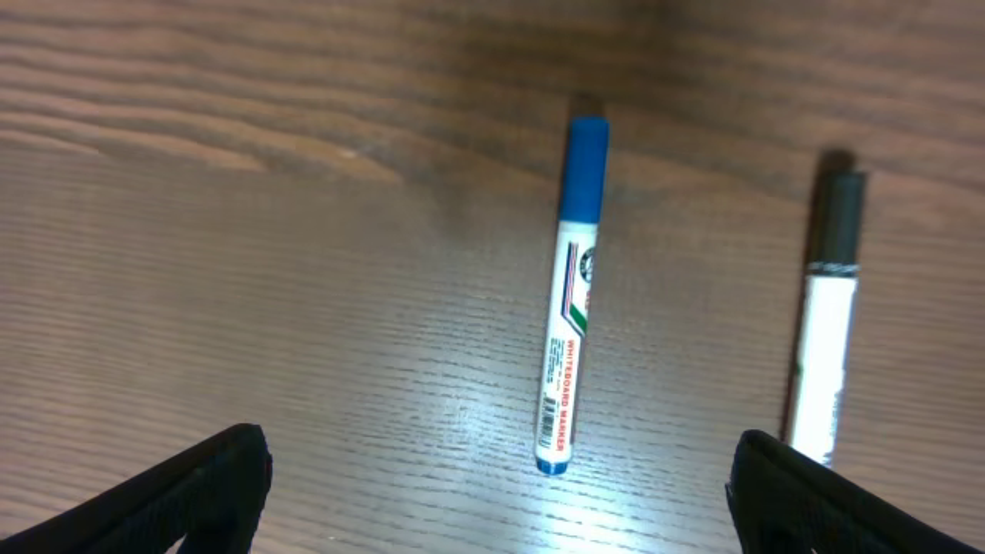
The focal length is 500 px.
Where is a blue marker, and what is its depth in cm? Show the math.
Pixel: (590, 128)
Opposite edges: (549, 474), (591, 117)
Apparent size = sqrt((591 - 549)^2 + (474 - 117)^2) = 359 px
Actual size: about 13.8 cm
Depth = focal length * actual size / apparent size = 500 * 13.8 / 359 = 19.2 cm
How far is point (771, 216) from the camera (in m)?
0.19
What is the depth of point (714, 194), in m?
0.19
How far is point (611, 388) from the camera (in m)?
0.21
